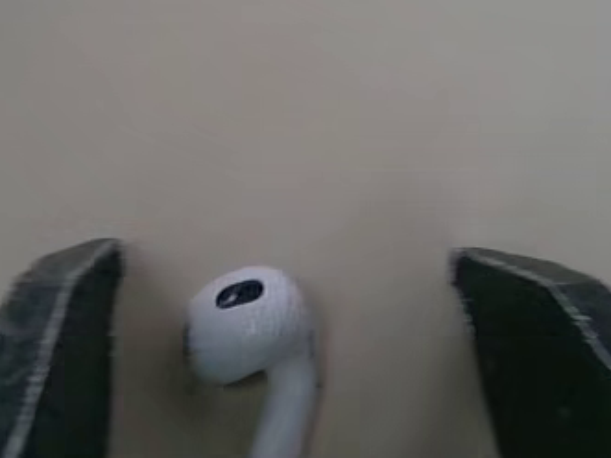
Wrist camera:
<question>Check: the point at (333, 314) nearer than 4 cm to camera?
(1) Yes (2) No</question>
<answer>(2)</answer>
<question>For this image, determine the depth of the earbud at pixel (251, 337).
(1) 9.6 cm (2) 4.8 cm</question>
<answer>(1)</answer>
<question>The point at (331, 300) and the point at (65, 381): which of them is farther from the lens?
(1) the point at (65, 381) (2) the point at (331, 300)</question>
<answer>(2)</answer>
